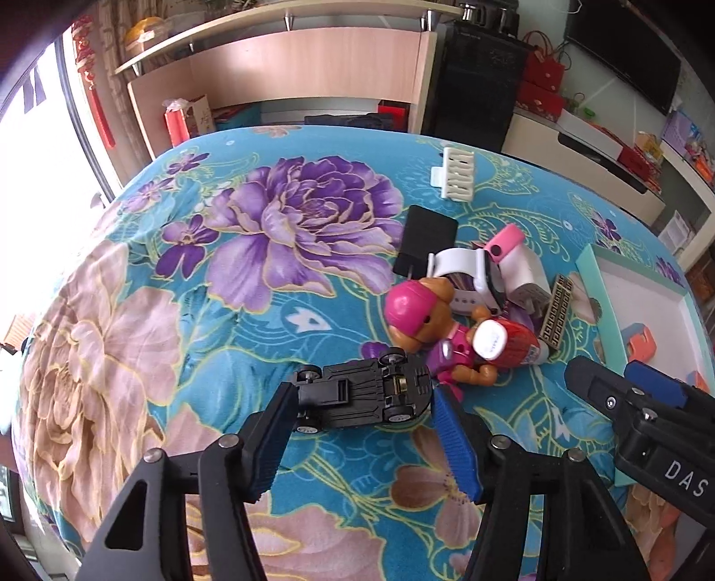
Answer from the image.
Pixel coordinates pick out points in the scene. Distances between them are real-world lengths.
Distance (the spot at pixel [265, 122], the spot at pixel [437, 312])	1782 millimetres
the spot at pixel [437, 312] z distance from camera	149 millimetres
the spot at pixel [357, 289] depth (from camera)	191 millimetres
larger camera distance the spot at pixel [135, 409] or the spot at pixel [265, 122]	The spot at pixel [265, 122]
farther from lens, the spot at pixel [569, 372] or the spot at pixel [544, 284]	The spot at pixel [544, 284]
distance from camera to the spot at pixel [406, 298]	150 millimetres
